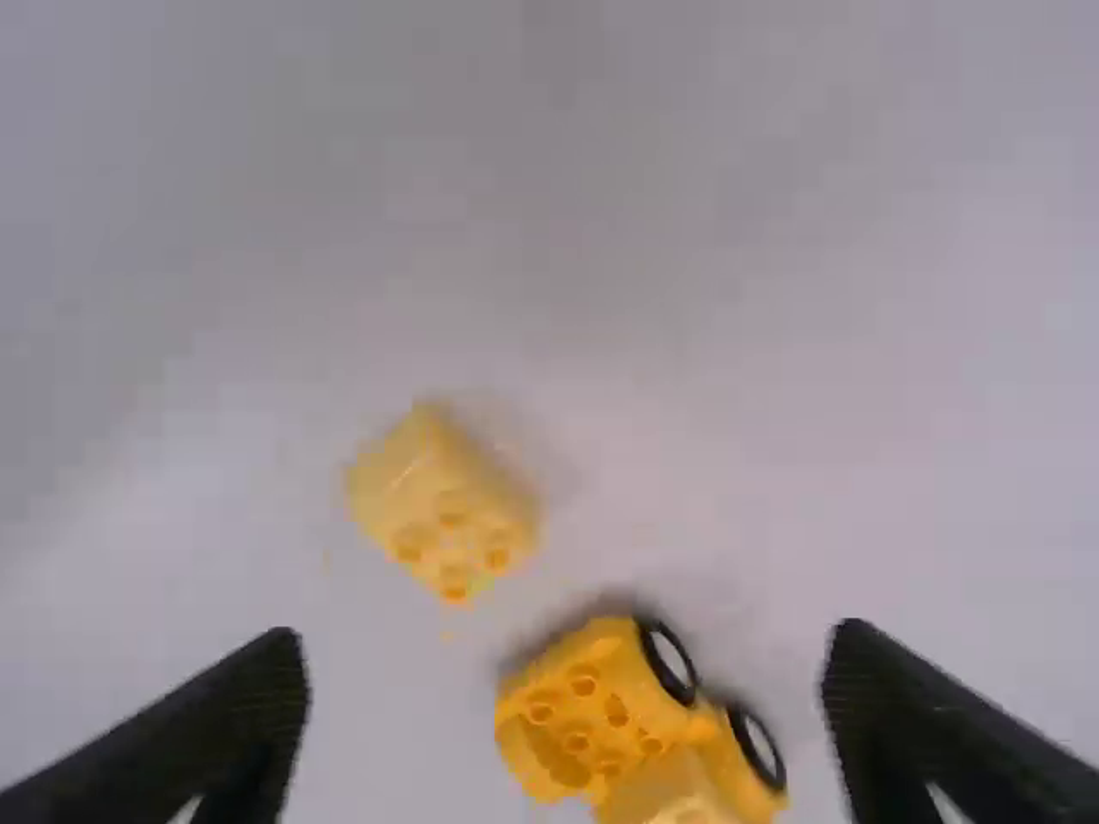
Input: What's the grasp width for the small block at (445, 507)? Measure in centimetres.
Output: 4.9
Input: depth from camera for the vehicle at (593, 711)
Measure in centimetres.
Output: 18.9
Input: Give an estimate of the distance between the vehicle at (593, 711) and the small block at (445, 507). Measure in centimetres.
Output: 7.5
